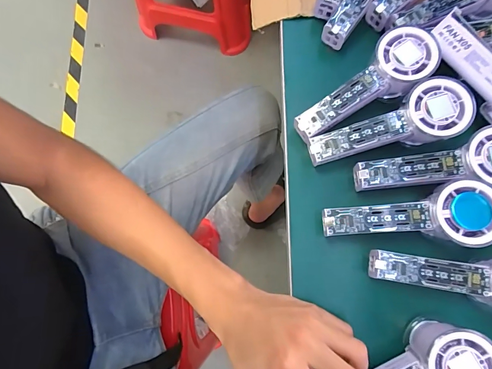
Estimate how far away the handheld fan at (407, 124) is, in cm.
32.3
